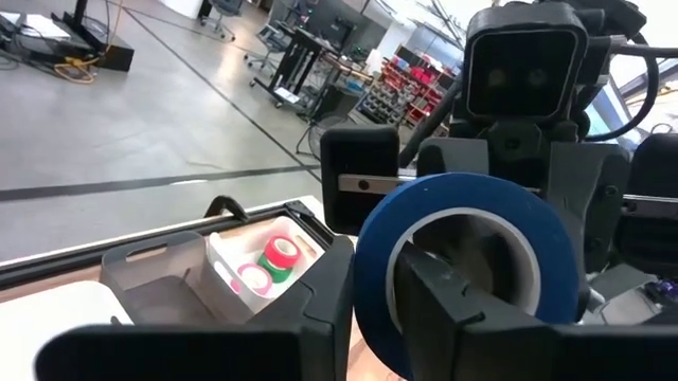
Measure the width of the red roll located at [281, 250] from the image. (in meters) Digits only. 0.059
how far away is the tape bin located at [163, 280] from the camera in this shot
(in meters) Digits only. 0.507
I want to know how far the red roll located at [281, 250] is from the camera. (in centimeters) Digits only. 64.0
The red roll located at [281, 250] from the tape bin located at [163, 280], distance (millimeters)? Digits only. 203
